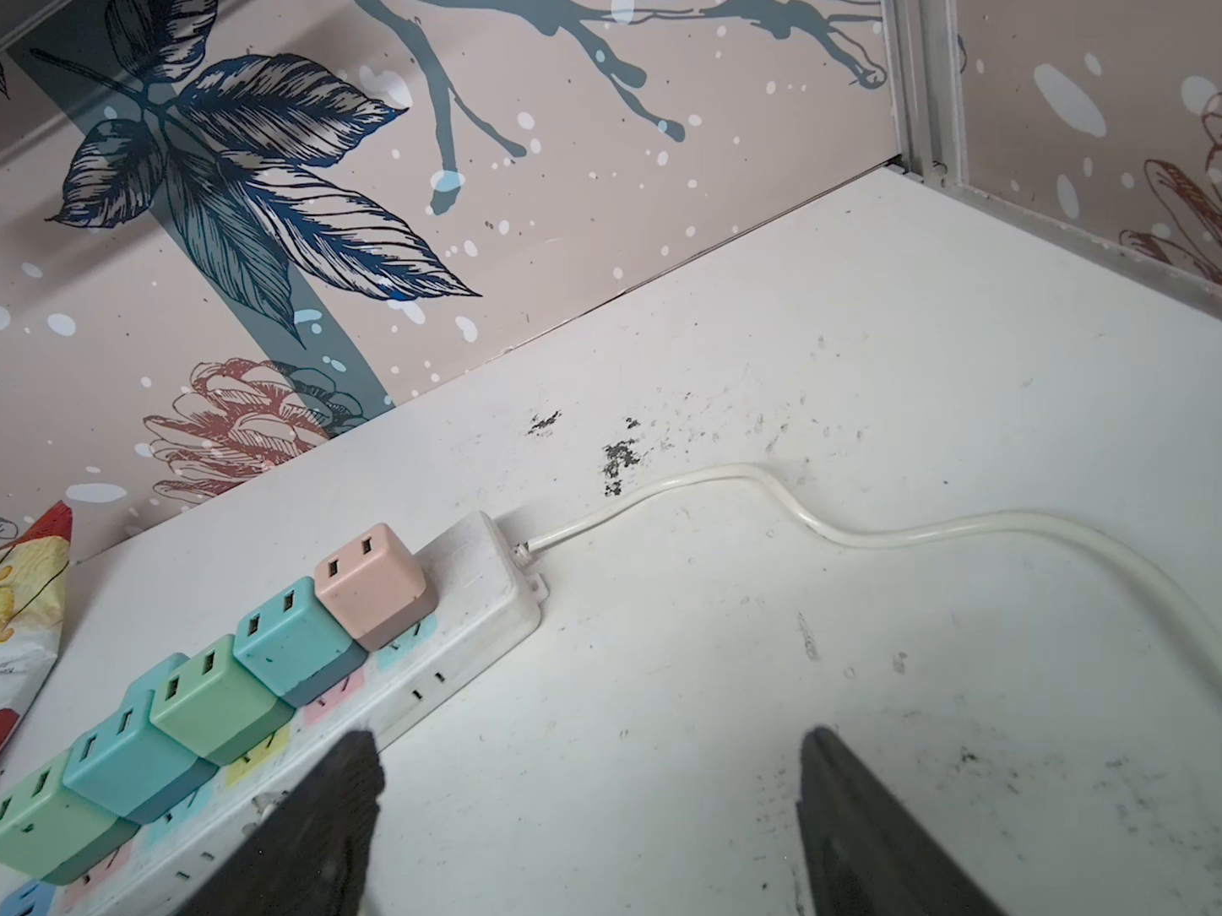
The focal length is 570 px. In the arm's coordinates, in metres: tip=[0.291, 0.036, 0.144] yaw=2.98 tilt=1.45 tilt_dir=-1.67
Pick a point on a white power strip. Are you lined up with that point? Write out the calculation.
White power strip: at (473, 585)
Spot straight below the gripper: below the picture
Gap right in the picture ≈ -0.106 m
Gap up in the picture ≈ 0.150 m
Picture right, in the arm's axes = (cos(yaw), sin(yaw)) = (cos(2.98), sin(2.98)) = (-0.987, 0.161)
Picture up, in the arm's axes = (-sin(yaw), cos(yaw)) = (-0.161, -0.987)
Move = gap right × picture right + gap up × picture up = -0.106 × (-0.987, 0.161) + 0.150 × (-0.161, -0.987) = (0.080, -0.165) m
Goal = tip + move = (0.291, 0.036) + (0.080, -0.165) = (0.371, -0.129) m
Length of the move = √(0.080² + (-0.165)²) = 0.183 m
Lined up (within 0.02 m)? 0.183 ≥ 0.02, so no
